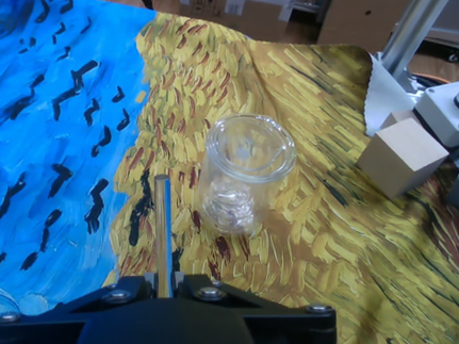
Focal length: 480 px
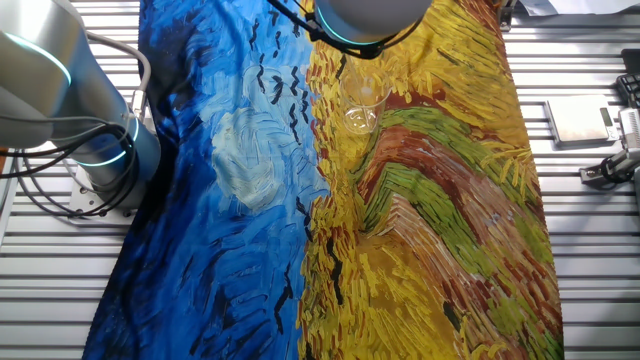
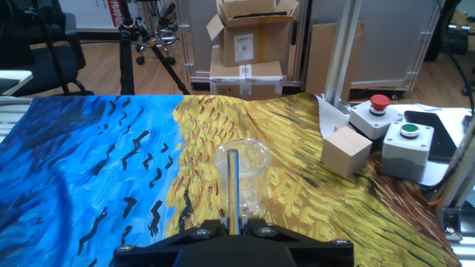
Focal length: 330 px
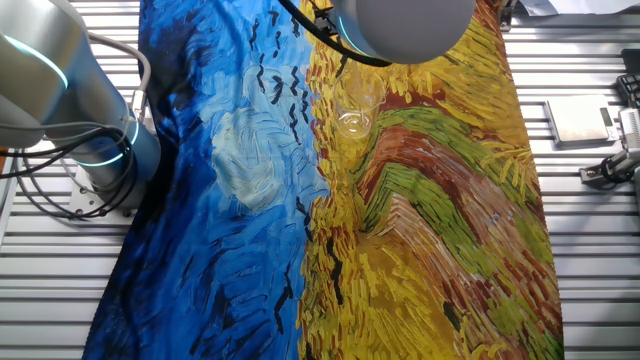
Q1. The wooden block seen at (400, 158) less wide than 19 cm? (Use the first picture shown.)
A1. Yes

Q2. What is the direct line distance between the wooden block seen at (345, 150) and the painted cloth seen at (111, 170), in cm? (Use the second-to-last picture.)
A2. 42.2 cm

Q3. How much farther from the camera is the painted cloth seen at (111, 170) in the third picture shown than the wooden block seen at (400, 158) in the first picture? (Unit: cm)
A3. 9.9 cm

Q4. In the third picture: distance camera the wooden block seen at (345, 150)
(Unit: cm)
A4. 57.6 cm

